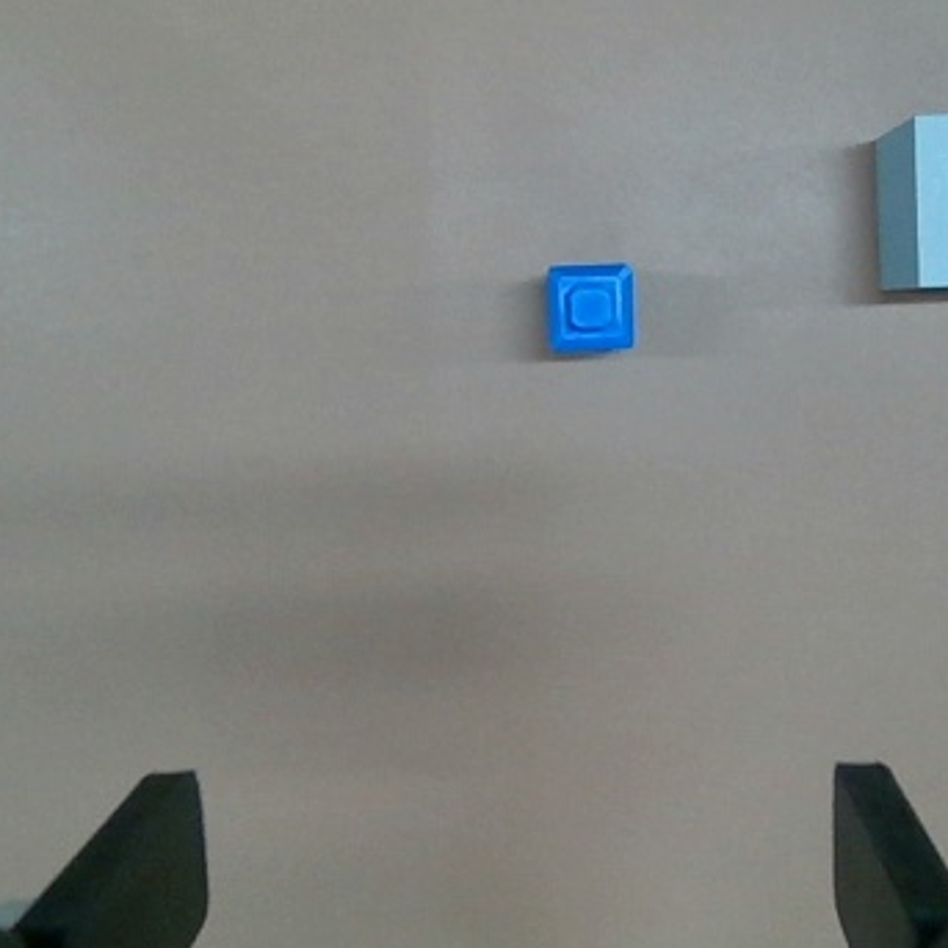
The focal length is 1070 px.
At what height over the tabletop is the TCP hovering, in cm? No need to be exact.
49 centimeters
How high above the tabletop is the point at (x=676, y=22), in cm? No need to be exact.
0 centimeters
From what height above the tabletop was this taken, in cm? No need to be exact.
65 centimeters
